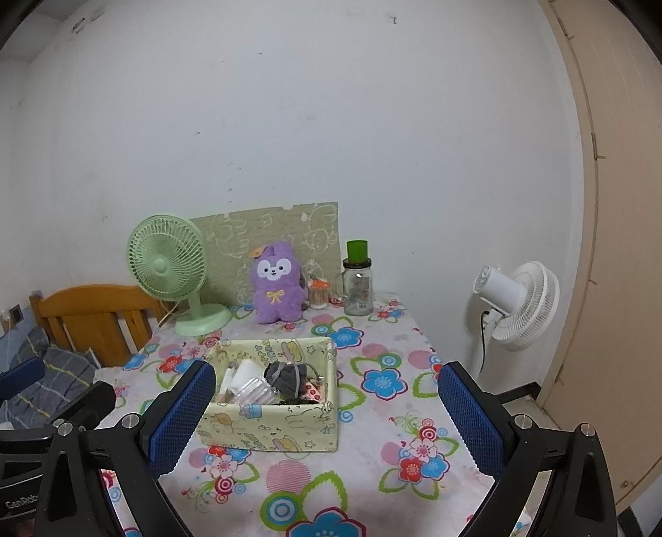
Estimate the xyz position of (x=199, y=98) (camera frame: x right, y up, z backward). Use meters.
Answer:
(-0.380, 0.510, -0.608)

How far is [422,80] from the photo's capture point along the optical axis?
24.95 inches

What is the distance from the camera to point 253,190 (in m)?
0.710

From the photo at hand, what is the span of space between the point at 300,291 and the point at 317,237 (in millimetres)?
170

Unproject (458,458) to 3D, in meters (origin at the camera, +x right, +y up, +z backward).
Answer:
(0.170, -0.244, -0.256)

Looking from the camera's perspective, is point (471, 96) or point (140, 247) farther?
point (471, 96)

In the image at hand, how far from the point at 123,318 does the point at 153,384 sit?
53.4 centimetres

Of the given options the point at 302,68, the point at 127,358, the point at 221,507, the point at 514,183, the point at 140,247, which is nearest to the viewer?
the point at 221,507

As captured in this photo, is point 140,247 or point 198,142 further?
point 198,142

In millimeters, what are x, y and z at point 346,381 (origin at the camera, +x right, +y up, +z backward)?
(28, -197, -442)

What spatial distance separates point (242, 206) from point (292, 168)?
0.176 metres

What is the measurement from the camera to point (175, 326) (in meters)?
0.652

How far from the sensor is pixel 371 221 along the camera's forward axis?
2.492 feet

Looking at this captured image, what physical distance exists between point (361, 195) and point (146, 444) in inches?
29.28

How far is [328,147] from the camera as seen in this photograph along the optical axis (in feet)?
2.265

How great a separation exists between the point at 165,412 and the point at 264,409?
0.232 metres

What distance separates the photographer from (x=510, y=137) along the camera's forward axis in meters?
0.691

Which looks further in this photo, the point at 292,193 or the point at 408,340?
the point at 292,193

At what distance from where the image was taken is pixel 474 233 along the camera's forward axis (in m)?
0.787

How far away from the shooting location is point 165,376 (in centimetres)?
44.4

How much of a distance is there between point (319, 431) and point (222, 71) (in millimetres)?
894

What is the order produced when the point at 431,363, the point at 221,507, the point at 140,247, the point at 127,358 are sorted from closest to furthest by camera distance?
the point at 221,507
the point at 431,363
the point at 140,247
the point at 127,358

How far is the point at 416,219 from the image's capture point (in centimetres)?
76.5
